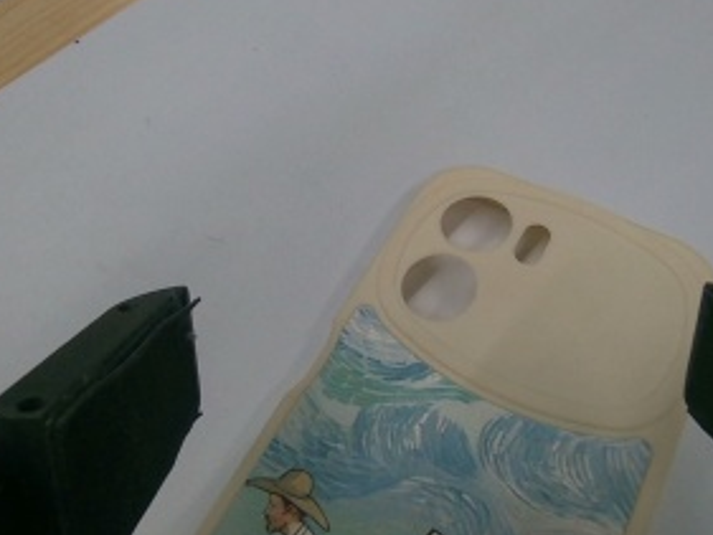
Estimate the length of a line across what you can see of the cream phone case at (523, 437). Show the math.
Real span ≈ 7.8 cm
Edges: (314, 368), (661, 483)
Span in pixels = √((661 − 314)² + (483 − 368)²) = 366 px
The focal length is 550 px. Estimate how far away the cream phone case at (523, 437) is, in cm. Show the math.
Depth = focal length × real span ÷ span in pixels = 550 × 7.8 ÷ 366 = 11.7 cm
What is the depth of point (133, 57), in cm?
20.6
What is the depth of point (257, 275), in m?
0.158
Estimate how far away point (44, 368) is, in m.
0.066
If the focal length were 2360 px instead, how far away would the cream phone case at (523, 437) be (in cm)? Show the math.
Depth = focal length × real span ÷ span in pixels = 2360 × 7.8 ÷ 366 = 50.3 cm
